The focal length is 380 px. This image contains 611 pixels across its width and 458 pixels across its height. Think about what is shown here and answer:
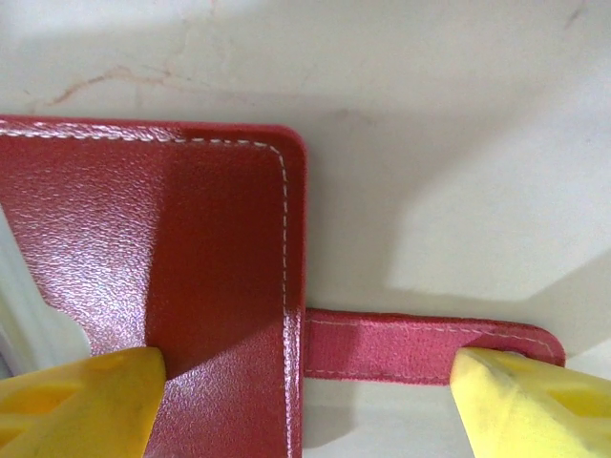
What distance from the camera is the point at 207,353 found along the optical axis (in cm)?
8.8

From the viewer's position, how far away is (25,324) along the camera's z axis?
88 mm

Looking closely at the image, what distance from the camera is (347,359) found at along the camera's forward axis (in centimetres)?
8.7

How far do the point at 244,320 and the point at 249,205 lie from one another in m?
0.028

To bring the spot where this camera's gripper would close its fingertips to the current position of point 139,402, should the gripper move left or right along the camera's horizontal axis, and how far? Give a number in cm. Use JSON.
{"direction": "left", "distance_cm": 3.7}

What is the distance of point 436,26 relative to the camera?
5.5 centimetres

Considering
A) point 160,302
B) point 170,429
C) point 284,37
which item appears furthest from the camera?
point 170,429

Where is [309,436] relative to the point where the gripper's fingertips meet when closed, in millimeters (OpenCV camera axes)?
(0, 25, 11)

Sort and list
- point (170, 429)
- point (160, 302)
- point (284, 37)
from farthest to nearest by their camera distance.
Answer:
point (170, 429), point (160, 302), point (284, 37)

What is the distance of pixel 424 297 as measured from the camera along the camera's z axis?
79 mm

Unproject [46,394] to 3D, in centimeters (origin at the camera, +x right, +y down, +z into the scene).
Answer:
(-5.0, 3.2, 7.1)

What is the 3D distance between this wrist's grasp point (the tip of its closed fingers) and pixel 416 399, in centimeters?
2.9

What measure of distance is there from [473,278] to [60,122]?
0.083m

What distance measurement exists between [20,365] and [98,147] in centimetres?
6.8

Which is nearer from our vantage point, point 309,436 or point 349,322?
point 349,322

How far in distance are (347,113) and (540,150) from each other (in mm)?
33

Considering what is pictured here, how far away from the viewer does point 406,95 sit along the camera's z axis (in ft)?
0.198

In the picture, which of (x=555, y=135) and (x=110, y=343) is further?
(x=110, y=343)

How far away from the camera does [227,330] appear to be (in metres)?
0.084

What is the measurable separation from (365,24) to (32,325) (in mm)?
97

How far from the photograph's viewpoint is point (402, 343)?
0.278 ft

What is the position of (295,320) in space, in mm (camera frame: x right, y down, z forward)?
(-2, 20, 81)

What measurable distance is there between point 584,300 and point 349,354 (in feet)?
0.166

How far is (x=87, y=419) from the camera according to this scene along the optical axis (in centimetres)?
6.4

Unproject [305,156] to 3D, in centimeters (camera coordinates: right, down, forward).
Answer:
(0.0, -1.3, 6.5)

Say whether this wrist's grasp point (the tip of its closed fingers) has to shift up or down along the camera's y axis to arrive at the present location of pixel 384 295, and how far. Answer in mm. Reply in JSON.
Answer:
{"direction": "up", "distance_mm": 20}

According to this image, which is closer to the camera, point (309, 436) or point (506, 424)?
point (506, 424)
